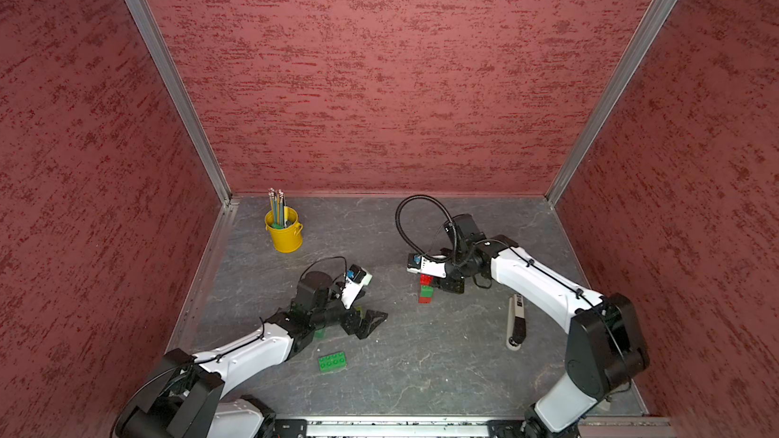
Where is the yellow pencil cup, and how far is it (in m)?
(287, 233), 1.009 m
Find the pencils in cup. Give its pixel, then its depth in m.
(278, 207), 1.007 m
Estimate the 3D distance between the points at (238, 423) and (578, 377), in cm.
54.6
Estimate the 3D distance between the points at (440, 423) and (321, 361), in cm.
31.4
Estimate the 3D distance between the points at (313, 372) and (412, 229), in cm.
54.3
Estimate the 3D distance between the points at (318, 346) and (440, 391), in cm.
32.5
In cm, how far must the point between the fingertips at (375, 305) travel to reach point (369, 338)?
12.2
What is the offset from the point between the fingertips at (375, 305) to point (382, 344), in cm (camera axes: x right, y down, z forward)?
2.0, 11.6, 5.3
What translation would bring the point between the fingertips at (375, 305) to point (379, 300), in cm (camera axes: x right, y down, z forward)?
1.1, 1.7, 13.4
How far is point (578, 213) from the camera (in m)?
1.126
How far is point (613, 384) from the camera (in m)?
0.465
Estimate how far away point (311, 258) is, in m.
1.066
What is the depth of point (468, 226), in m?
0.722
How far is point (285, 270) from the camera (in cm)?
104.2
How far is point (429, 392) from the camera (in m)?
0.824
